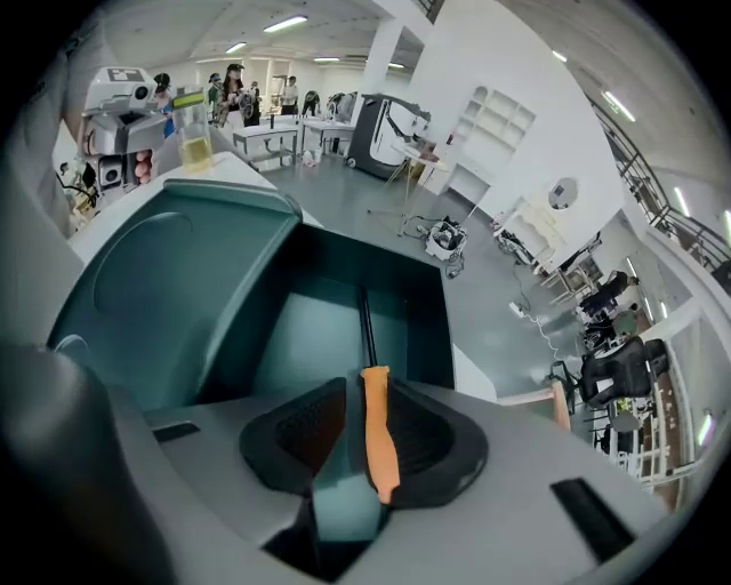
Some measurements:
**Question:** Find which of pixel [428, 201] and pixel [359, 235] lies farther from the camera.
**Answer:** pixel [428, 201]

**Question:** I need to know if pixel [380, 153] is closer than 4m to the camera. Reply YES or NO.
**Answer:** YES

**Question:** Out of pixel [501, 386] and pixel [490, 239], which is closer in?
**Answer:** pixel [501, 386]

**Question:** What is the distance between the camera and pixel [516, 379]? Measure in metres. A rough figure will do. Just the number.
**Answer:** 1.0

